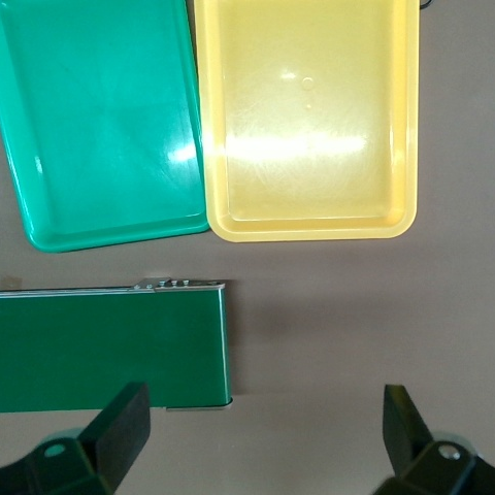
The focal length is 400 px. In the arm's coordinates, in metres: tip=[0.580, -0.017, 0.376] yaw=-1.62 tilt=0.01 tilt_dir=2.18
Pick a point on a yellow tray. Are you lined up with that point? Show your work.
Yellow tray: pixel (309, 81)
Where the gripper would land: (288, 259)
Gap right in the picture ≈ 0.030 m
Gap up in the picture ≈ 0.228 m
Picture right, in the arm's axes = (cos(yaw), sin(yaw)) = (cos(-1.62), sin(-1.62)) = (-0.049, -0.999)
Picture up, in the arm's axes = (-sin(yaw), cos(yaw)) = (0.999, -0.049)
Move = gap right · picture right + gap up · picture up = 0.030 · (-0.049, -0.999) + 0.228 · (0.999, -0.049) = (0.226, -0.041) m
Target = tip + move = (0.580, -0.017) + (0.226, -0.041) = (0.806, -0.058) m
Length of the move = √(0.226² + (-0.041)²) = 0.230 m
Lined up (within 0.02 m)? 0.230 ≥ 0.02, so no
